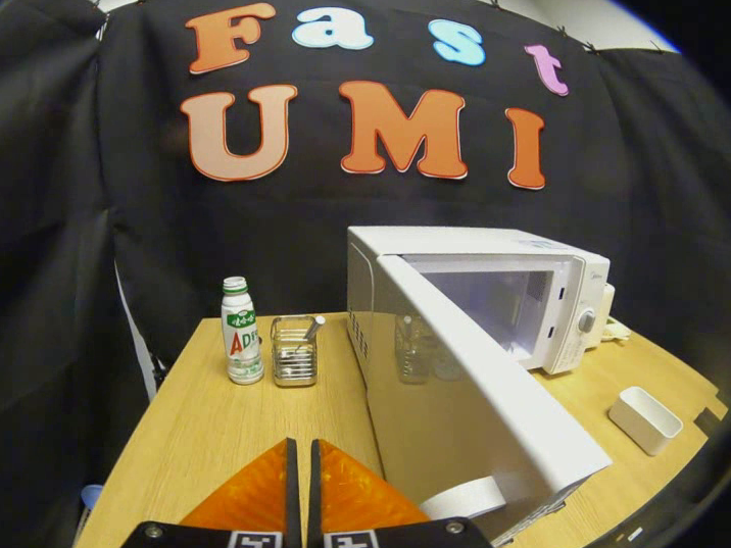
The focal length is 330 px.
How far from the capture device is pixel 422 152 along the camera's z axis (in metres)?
0.828

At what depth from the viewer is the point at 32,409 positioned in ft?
1.132

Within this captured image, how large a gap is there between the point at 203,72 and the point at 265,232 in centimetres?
56.0

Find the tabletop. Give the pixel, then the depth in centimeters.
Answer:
(209,425), 37.6 centimeters

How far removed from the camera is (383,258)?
1.262ft

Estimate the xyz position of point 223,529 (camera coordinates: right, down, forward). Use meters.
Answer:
(-0.036, 0.082, 0.060)

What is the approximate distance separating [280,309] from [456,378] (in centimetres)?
77.6

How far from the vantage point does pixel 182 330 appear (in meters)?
0.856

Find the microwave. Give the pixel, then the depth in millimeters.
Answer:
(515,282), 572 millimeters

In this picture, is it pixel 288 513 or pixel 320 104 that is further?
pixel 320 104

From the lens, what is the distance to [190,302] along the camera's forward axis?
0.857 meters

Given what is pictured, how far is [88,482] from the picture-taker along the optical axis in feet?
1.403

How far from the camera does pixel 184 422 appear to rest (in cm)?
37.0

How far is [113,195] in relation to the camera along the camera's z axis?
0.705 m

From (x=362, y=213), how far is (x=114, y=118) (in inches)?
30.21

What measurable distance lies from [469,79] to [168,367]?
1.366m

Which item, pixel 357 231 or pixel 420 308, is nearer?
pixel 420 308

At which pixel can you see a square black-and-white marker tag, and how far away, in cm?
(253, 546), 5.1 cm

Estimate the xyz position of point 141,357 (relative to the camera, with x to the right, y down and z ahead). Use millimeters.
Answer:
(-670, 283, 815)

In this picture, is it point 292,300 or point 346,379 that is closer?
point 346,379

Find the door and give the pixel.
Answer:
[484, 403]
